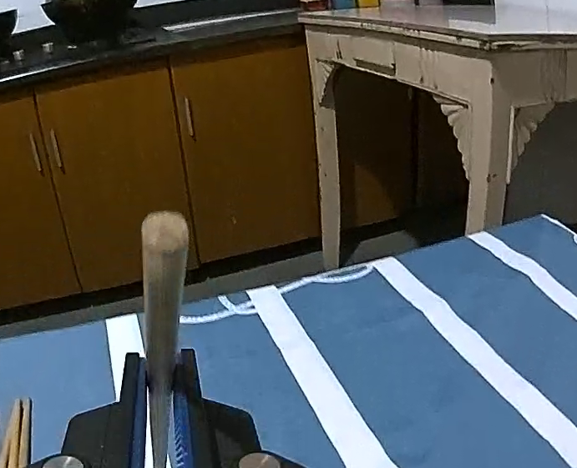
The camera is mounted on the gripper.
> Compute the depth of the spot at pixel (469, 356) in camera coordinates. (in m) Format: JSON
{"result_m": 0.387}
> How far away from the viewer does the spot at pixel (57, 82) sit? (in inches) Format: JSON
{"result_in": 48.8}
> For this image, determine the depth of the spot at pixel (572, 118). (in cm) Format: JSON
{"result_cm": 140.7}
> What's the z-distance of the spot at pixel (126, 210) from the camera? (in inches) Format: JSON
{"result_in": 57.7}
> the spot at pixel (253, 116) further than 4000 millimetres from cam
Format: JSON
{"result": false}
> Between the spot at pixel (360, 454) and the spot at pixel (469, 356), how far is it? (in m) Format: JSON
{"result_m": 0.132}
